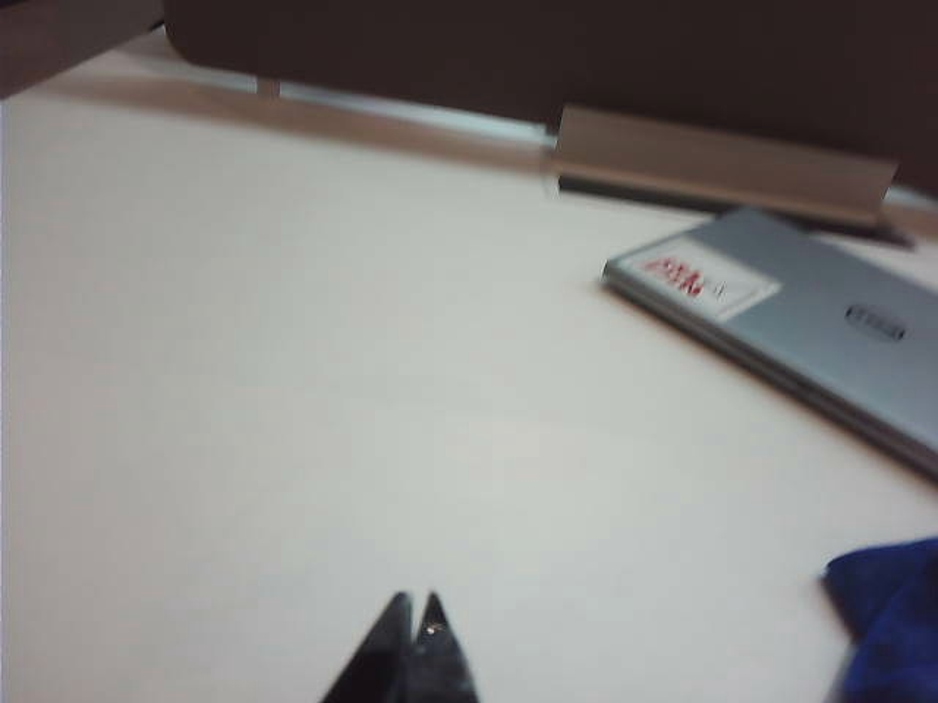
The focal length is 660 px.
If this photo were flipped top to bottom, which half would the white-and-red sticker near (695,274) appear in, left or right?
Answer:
right
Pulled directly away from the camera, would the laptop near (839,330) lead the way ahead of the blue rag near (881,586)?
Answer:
yes
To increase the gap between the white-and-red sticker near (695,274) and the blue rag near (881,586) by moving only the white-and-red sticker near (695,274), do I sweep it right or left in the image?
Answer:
left
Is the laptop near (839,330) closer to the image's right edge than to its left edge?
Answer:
yes
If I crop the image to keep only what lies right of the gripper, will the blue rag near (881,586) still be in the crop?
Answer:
yes
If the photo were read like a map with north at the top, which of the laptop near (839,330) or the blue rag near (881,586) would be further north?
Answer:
the laptop
